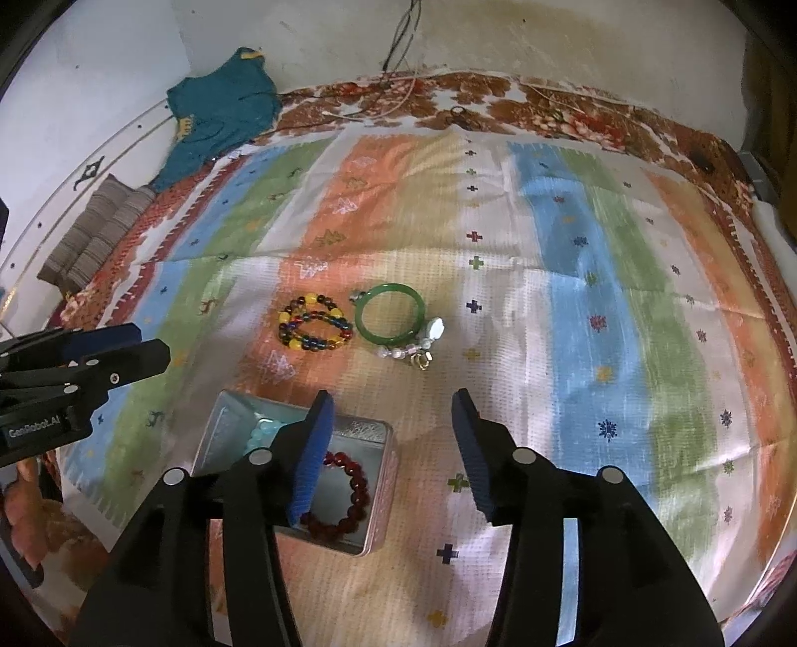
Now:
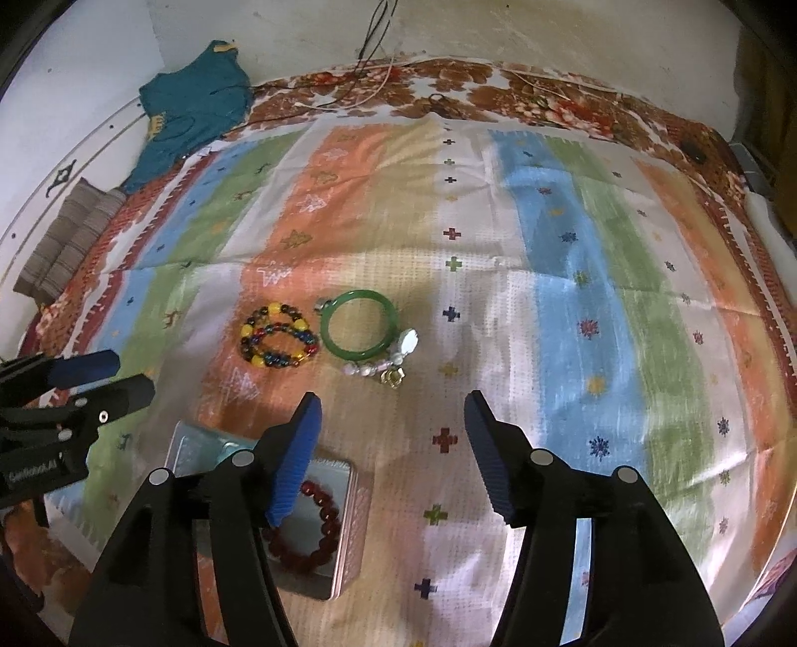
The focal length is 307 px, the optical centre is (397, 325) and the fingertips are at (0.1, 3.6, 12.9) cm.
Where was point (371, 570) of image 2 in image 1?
[396, 537]
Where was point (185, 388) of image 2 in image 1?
[222, 369]
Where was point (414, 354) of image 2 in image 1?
[441, 340]
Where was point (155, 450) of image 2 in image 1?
[187, 427]
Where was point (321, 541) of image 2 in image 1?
[349, 510]
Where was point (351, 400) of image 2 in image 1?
[382, 380]
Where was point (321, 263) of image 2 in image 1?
[355, 259]
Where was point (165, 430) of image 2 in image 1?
[199, 408]
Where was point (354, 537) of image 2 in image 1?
[383, 504]
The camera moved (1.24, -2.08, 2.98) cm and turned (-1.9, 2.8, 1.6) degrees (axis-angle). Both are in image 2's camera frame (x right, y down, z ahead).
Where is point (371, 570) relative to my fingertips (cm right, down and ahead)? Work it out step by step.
Match in image 1: (396, 537)
Lens distortion: too large to triangulate
Depth ≈ 16.8 cm
Right of the camera ≈ -1.9 cm
Down from the camera ≈ 17.6 cm
Offset = (right, down, depth) - fingertips = (-1.9, 17.6, 16.8) - (0.1, 3.6, 12.9) = (-2.0, 14.0, 3.9) cm
Would the fingertips close on that exact spot? no
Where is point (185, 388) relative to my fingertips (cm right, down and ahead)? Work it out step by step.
Match in image 1: (222, 369)
Lens distortion: too large to triangulate
Depth ≈ 25.0 cm
Right of the camera ≈ -21.3 cm
Down from the camera ≈ 6.4 cm
Offset = (right, down, depth) - fingertips = (-21.3, 6.4, 25.0) - (0.1, 3.6, 12.9) = (-21.4, 2.8, 12.1) cm
Would the fingertips close on that exact spot? no
